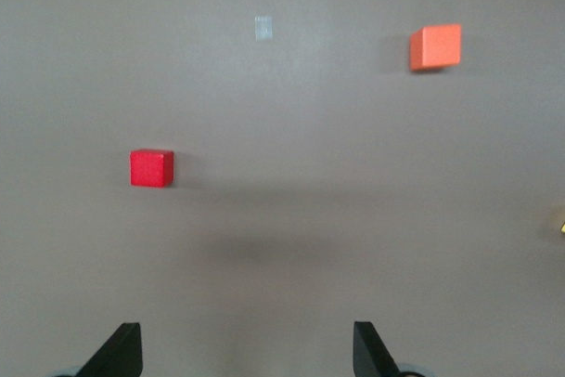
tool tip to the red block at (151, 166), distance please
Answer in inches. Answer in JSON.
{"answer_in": 15.2}

